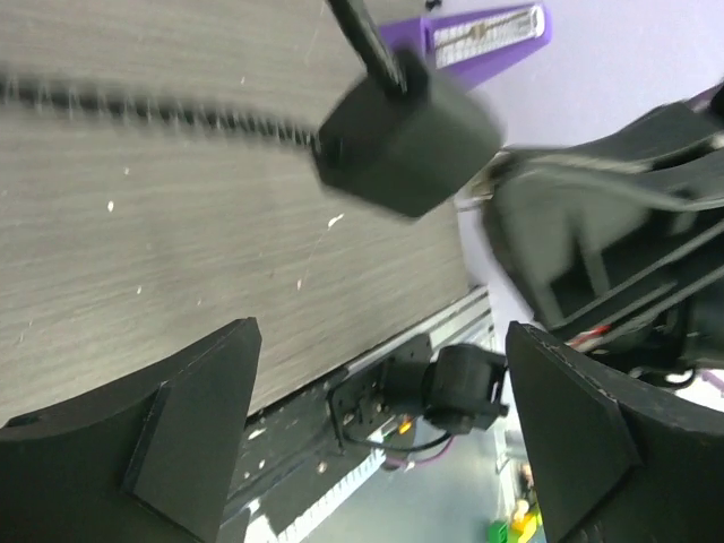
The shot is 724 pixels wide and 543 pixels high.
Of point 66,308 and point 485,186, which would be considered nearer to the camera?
point 485,186

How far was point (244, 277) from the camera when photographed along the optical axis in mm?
437

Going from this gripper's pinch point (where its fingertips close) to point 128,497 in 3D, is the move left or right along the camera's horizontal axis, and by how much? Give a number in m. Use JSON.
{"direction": "left", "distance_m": 0.042}

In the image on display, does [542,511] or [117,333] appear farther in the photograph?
[117,333]

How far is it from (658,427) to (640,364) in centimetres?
25.0

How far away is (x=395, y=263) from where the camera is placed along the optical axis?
61.8 cm

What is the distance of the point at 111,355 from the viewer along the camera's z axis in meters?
0.346

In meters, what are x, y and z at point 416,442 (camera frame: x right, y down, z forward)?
(0.072, 0.221, 0.625)

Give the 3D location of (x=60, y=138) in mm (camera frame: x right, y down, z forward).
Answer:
(-198, -87, 331)

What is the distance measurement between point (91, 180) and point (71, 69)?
0.245 ft

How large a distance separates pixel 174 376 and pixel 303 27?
1.646ft

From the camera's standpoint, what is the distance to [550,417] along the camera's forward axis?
0.363 ft

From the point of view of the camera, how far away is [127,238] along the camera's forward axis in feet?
1.180

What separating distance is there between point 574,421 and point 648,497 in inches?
1.10

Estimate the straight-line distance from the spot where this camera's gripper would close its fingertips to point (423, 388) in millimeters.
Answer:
394

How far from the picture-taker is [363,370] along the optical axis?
0.546 m

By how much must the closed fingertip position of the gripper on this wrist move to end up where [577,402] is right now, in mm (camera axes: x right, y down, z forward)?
(37, 7, -55)

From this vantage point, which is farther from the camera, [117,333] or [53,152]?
[117,333]

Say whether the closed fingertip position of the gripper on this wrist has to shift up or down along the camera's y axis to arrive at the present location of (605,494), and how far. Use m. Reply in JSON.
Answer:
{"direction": "down", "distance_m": 0.020}

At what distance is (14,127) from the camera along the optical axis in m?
0.310

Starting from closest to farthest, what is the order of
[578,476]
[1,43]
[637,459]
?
[637,459], [578,476], [1,43]

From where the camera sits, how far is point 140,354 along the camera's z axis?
1.187ft

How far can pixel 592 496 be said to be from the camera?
88mm

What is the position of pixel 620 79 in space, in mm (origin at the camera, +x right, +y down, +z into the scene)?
(345, -255, 627)

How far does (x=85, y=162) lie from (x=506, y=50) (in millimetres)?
442

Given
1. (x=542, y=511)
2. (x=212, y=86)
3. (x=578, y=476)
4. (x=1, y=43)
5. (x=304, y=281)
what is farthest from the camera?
(x=304, y=281)

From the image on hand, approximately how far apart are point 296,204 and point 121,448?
42.6cm
